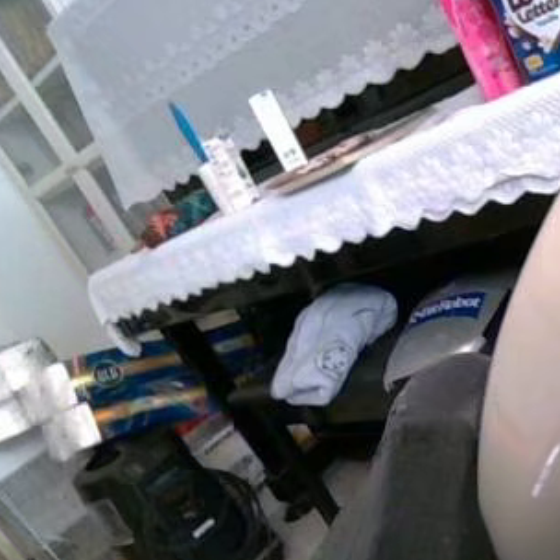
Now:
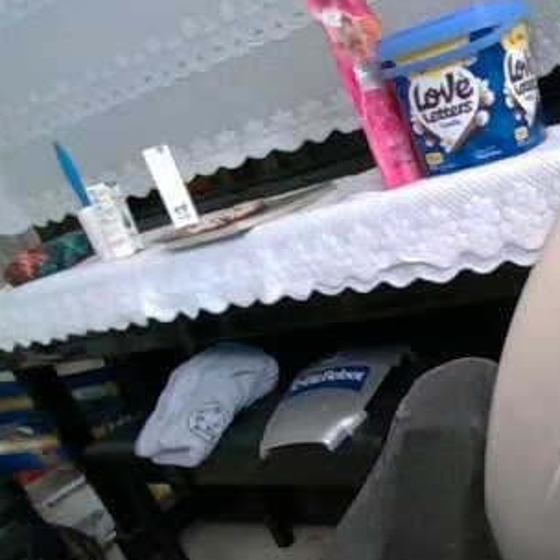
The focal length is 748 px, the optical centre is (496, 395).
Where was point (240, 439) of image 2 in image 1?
[366, 375]
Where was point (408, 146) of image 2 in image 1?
[505, 53]
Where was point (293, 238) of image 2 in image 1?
[398, 166]
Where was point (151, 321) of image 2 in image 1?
[273, 267]
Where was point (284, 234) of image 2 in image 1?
[388, 164]
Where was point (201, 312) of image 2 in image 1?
[318, 253]
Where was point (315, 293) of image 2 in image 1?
[424, 221]
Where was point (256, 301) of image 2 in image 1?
[368, 235]
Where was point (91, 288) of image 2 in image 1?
[216, 241]
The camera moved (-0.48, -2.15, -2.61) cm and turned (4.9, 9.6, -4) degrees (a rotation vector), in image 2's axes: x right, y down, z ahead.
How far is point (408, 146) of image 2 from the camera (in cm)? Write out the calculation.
Match in image 1: (505, 53)
Lens distortion: small
With the camera's turn undone = (505, 53) rotated by (-4.9, -9.6, 4) degrees = (402, 122)
Disparity in y = 122 - 146 = -24 px
Pixels from centre = 122 - 395 = -273 px
Depth = (focal length * move down - pixels from centre * move ahead) / disparity = (748 * (-2.15) - (-273) * (-2.61)) / (-24) = (-1608.2 - 712.53) / (-24) = -2320.73 / (-24) = 96.7 cm
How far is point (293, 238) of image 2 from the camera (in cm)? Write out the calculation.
Match in image 1: (398, 166)
Lens distortion: small
With the camera's turn undone = (398, 166) rotated by (-4.9, -9.6, 4) degrees = (285, 217)
Disparity in y = 217 - 238 = -21 px
Pixels from centre = 217 - 395 = -178 px
Depth = (focal length * move down - pixels from centre * move ahead) / disparity = (748 * (-2.15) - (-178) * (-2.61)) / (-21) = (-1608.2 - 464.58) / (-21) = -2072.78 / (-21) = 98.7 cm
